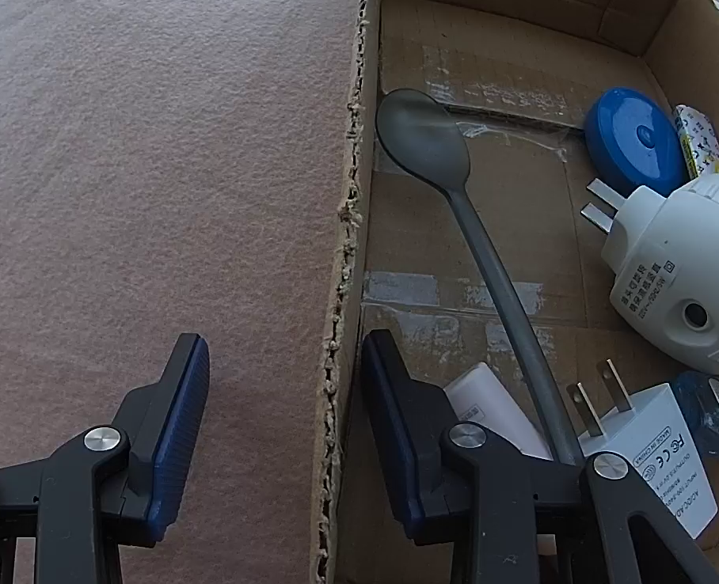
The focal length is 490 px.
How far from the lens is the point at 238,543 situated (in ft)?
0.371

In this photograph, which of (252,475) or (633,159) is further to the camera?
(633,159)

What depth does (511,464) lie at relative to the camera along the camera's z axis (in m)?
0.076

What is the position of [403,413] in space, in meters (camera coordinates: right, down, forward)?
(0.009, 0.023, 0.092)

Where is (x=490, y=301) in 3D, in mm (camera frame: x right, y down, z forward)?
(40, 3, 147)

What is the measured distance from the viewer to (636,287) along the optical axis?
129 millimetres

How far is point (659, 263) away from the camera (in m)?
0.119

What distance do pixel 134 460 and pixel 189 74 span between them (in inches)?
6.01

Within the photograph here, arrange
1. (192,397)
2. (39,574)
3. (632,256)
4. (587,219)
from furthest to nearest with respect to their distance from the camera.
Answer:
(587,219), (632,256), (192,397), (39,574)

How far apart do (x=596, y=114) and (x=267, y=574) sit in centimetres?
19.0

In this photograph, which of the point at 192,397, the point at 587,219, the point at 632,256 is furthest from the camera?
the point at 587,219

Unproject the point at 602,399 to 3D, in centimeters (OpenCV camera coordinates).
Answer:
(7.6, 3.5, 13.7)

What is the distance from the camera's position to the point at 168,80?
168mm

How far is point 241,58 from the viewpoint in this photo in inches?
6.98

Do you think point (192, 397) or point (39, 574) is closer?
point (39, 574)

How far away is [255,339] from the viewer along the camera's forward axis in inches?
5.31

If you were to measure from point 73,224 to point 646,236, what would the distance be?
17.7 centimetres

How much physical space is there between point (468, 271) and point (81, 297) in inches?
4.67

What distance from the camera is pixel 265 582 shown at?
11.0 centimetres

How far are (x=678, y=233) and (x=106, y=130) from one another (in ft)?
0.627

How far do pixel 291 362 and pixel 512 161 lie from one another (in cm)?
10.7

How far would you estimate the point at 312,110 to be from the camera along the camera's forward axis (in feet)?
0.562
